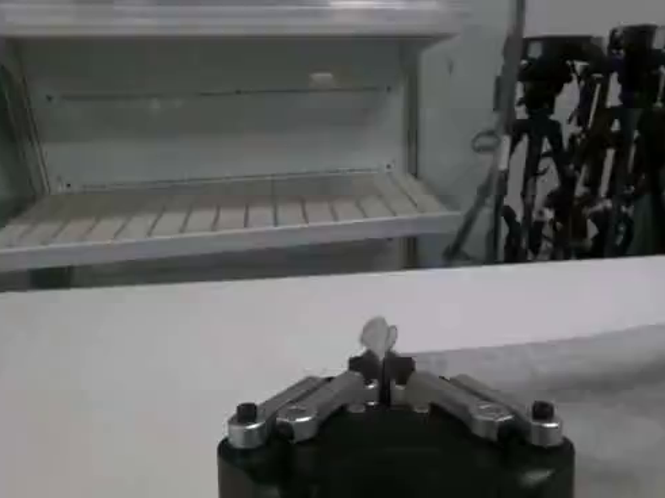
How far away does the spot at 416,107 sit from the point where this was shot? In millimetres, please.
1120 millimetres
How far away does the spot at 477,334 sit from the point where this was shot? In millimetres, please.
398 millimetres
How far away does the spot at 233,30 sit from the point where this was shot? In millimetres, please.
739 millimetres
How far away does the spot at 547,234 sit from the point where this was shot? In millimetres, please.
1030 millimetres
